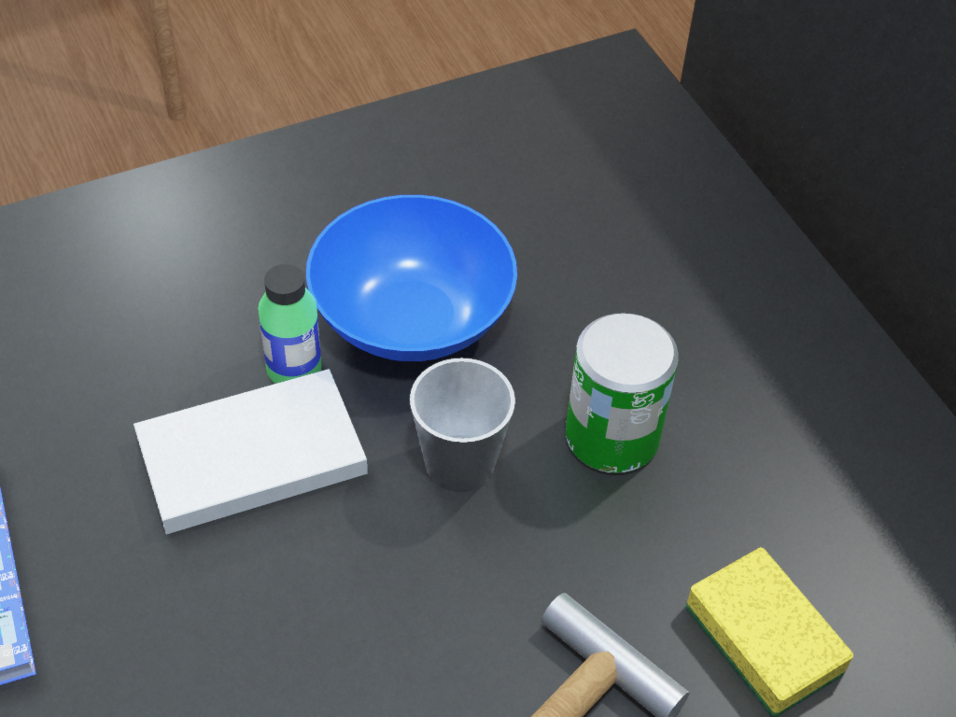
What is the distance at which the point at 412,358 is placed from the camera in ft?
3.64

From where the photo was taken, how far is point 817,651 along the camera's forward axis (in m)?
0.97

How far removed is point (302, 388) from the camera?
111.3 cm

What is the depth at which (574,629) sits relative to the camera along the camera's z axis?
98.6 cm

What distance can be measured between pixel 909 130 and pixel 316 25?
4.489 ft

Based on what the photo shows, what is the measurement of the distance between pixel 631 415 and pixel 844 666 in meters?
0.23

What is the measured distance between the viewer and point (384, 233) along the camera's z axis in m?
1.21

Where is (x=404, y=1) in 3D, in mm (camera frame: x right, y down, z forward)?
(-124, -604, 2413)

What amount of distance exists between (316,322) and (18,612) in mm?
303

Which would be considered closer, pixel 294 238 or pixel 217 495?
pixel 217 495

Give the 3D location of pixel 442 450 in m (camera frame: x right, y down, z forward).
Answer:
(-0.026, 0.066, 1.029)

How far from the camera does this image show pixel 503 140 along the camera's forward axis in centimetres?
132.8

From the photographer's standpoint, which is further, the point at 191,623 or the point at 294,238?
the point at 294,238

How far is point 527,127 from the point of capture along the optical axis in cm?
134.0

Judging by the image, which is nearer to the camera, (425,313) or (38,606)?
(38,606)

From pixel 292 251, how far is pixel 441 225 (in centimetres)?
13.3

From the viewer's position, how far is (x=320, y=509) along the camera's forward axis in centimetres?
106.9
